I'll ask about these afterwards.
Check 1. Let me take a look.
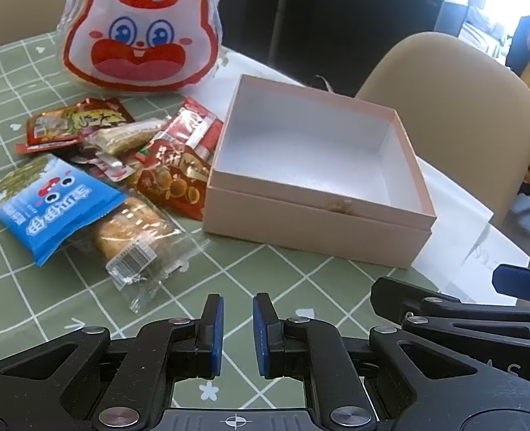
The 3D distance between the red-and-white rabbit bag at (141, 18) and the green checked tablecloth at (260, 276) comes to 34.2 cm.
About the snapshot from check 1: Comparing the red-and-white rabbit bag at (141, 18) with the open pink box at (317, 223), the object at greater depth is the red-and-white rabbit bag.
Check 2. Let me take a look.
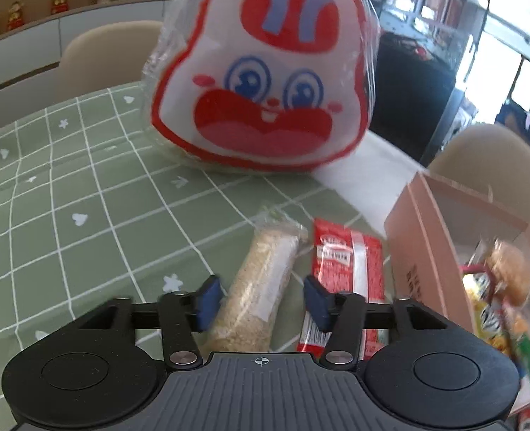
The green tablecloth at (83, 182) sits 21.1 cm from the camera.
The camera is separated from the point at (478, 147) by 46.6 cm.
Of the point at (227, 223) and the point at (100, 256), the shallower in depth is the point at (100, 256).
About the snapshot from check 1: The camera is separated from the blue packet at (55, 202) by 29.3 cm.
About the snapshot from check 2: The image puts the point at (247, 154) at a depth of 23.1 cm.
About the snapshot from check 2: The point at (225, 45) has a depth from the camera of 17.0 cm.
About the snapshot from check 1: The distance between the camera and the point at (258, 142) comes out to 45.6 cm.
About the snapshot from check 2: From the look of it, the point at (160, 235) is 18.7 cm from the camera.
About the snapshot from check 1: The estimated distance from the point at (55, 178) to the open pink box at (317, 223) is 23.7 cm.
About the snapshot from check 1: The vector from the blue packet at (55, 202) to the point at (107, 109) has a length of 18.0 cm.
